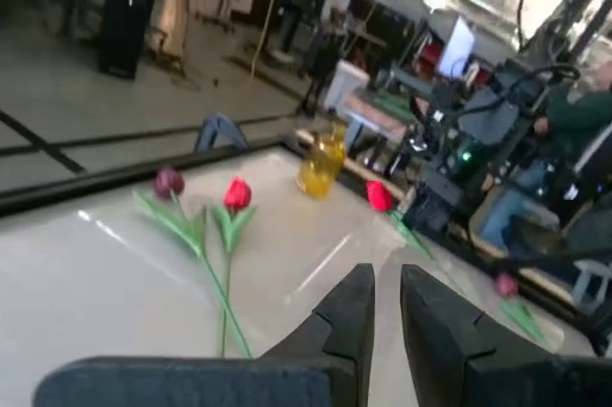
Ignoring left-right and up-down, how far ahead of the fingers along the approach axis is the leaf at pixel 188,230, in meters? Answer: 0.305 m.
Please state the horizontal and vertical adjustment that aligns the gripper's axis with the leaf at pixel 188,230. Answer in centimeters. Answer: Left: 20.0 cm and down: 10.6 cm.
